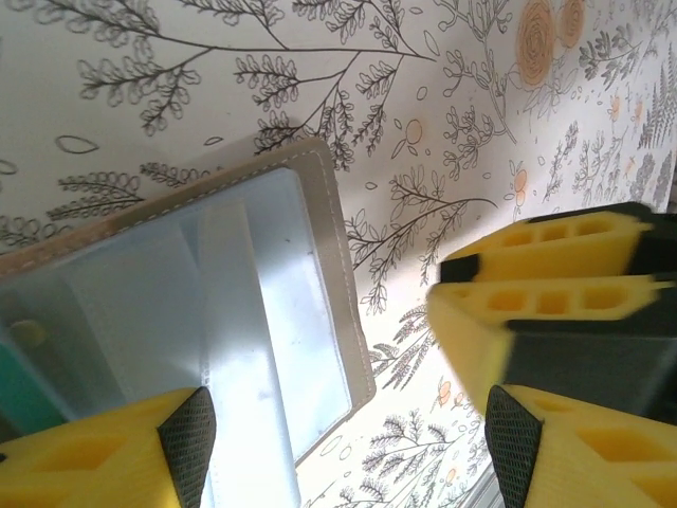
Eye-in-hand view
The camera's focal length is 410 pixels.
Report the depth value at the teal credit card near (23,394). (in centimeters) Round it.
about 8 cm

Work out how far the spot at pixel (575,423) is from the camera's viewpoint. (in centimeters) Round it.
about 7 cm

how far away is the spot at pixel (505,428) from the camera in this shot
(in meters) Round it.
about 0.08 m

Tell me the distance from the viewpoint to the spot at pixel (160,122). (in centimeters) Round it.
about 9 cm

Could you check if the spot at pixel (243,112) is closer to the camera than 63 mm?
nope

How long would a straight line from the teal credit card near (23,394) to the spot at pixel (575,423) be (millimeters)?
about 103 mm

